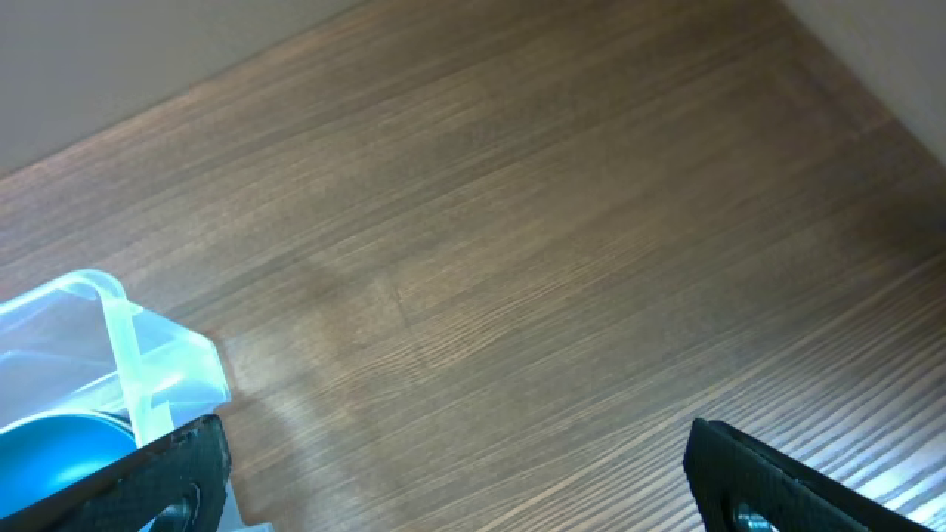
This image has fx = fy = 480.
Expressed in the hand's own frame, the displacement to the blue bowl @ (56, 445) is 30.7 cm left, 19.8 cm down and 19.1 cm forward.
